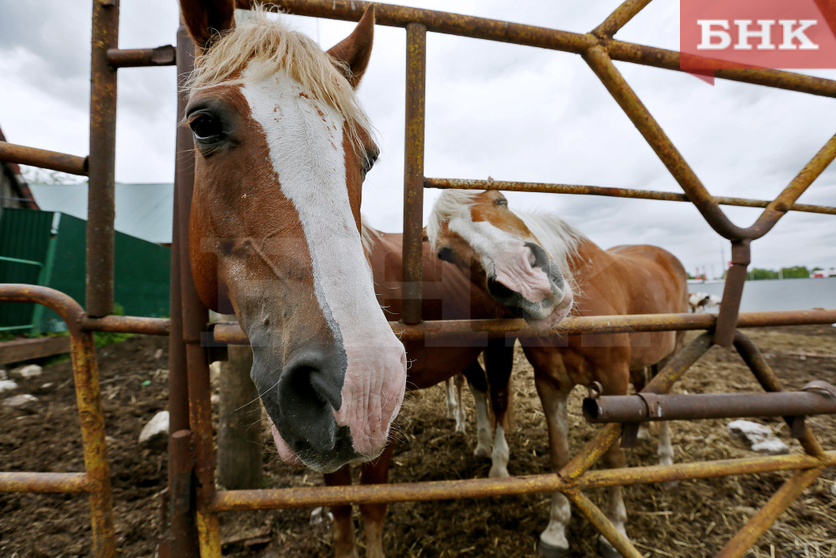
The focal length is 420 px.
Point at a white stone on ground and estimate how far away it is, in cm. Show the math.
Location: (757, 438)
Endpoints: (729, 422), (788, 452)
Size in pixels = sqrt((788 - 729)^2 + (452 - 422)^2) = 66 px
True size ≈ 28.7 cm
Depth = focal length * true size / size in pixels = 420 * 28.7 / 66 = 182.6 cm
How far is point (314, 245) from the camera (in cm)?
57.2
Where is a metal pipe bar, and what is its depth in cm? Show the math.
Location: (508, 485)
Endpoints: (212, 506), (834, 460)
Size in pixels = sqrt((834 - 212)^2 + (506 - 460)^2) = 624 px
True size ≈ 117.3 cm
Depth = focal length * true size / size in pixels = 420 * 117.3 / 624 = 79.0 cm
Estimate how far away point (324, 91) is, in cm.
68.3
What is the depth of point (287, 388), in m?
0.519
